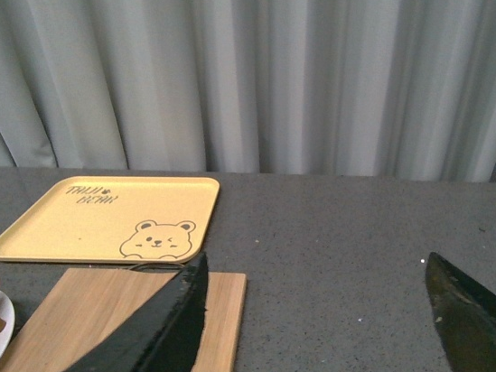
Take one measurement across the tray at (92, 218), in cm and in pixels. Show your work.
Real size ≈ 31.4 cm
Opposite edges: (19, 218), (209, 221)
Apparent size = √((209 - 19)² + (221 - 218)²) = 190 px
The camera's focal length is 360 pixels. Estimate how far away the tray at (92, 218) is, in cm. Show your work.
Depth = focal length · real size / apparent size = 360 · 31.4 / 190 = 59.5 cm
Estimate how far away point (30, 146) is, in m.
0.725
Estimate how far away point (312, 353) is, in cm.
38.3
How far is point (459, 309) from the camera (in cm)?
8.3
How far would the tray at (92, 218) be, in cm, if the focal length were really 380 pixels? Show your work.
Depth = focal length · real size / apparent size = 380 · 31.4 / 190 = 62.8 cm
